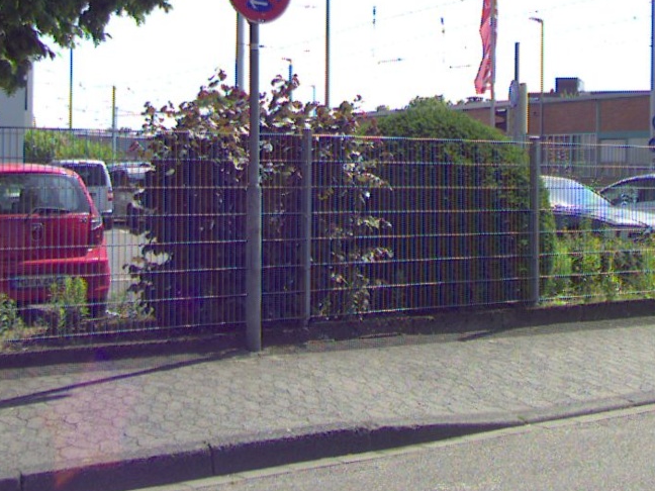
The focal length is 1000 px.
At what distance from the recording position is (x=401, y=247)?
9272mm

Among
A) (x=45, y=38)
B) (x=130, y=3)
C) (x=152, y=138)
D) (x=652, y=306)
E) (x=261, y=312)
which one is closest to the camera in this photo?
(x=45, y=38)

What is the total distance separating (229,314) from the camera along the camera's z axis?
800cm

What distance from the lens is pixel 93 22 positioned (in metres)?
7.11

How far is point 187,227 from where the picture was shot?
26.9 feet

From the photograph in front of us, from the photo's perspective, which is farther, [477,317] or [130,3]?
[477,317]

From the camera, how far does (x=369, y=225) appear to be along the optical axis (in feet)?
30.9

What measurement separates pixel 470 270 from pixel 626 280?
71.8 inches

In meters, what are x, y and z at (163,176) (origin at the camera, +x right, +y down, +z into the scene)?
(-1.41, -0.57, 8.41)

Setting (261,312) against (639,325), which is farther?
(639,325)

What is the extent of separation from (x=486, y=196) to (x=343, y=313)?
2.03 m

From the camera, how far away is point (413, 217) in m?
9.24

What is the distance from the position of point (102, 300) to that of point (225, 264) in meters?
1.72

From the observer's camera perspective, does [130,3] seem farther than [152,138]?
No

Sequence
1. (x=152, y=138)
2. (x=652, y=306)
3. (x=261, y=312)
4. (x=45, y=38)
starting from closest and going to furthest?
(x=45, y=38)
(x=261, y=312)
(x=152, y=138)
(x=652, y=306)

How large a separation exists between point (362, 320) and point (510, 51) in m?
16.2

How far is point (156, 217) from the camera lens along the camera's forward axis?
27.6ft

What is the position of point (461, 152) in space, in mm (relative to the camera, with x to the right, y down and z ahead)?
(1233, -847, 9385)

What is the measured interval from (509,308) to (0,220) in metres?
4.72

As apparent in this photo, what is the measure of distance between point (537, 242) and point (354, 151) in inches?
95.8

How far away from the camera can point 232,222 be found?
26.9 feet

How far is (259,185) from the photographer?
827cm

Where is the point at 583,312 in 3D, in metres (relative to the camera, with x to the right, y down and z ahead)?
(2.37, 0.58, 9.58)
